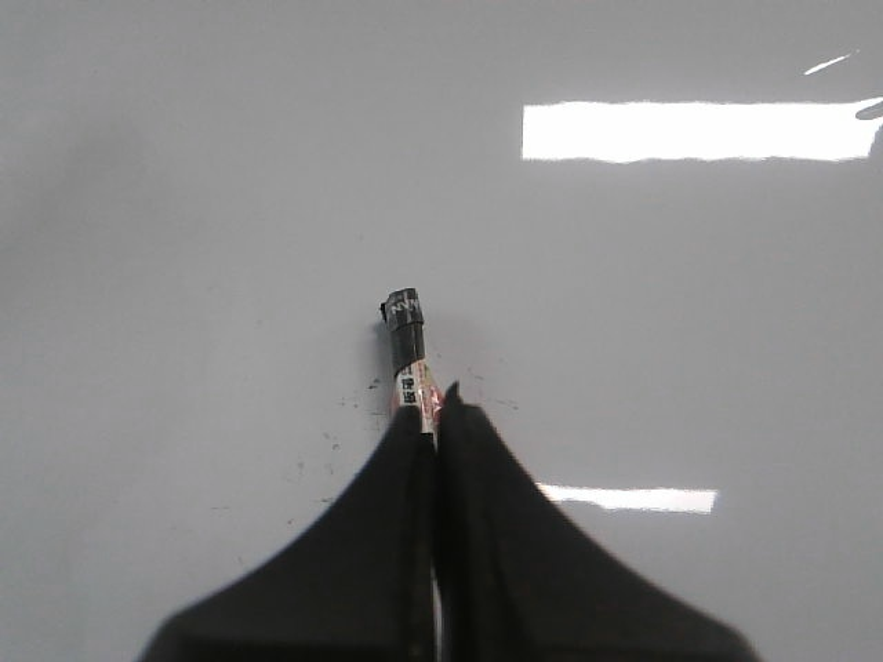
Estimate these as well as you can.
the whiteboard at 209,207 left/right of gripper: left
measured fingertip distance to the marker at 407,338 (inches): 9.6
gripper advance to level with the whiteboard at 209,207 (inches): 12.0
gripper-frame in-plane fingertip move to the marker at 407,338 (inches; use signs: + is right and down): -0.6, 2.8
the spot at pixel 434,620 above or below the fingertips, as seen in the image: below
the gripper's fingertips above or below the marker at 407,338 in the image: below
